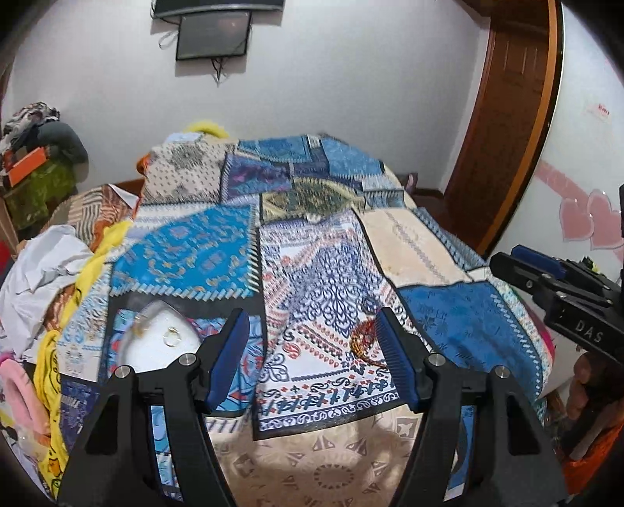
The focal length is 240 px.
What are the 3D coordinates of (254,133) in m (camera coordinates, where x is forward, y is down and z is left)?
(1.328, -0.731, 0.364)

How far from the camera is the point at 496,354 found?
0.185 meters

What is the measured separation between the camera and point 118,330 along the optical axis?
20.0 centimetres

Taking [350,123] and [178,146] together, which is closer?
[178,146]

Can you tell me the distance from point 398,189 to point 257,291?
525 mm

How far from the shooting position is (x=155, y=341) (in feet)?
0.633

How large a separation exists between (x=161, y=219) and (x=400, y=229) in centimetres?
52.3

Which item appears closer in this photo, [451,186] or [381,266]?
[381,266]

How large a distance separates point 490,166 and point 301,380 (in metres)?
2.006

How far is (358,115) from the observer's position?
1426mm

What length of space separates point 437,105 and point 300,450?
2154 mm

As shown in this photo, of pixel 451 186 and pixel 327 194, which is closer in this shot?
pixel 327 194

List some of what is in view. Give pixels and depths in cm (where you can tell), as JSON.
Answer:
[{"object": "white dish", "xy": [156, 343], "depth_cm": 19.1}, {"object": "red bangle", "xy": [363, 341]}]

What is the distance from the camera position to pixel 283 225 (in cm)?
38.7

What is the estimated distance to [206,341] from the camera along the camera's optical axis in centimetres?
8.2

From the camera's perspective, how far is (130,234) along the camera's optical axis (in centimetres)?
42.9

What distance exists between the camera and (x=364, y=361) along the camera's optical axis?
19.4 centimetres

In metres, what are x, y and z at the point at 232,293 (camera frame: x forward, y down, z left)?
(0.283, 0.052, 0.100)
